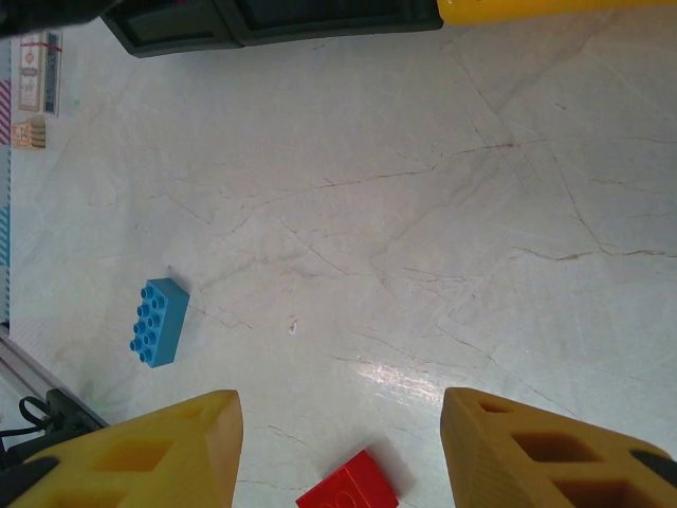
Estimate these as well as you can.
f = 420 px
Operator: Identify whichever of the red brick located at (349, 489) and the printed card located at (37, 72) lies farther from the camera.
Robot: printed card
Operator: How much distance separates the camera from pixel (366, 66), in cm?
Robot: 22.0
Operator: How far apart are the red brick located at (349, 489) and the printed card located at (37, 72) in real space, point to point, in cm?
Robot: 49.8
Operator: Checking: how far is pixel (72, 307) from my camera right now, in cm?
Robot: 45.0
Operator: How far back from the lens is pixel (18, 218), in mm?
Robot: 536
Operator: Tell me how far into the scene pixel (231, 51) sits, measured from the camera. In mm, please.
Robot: 282
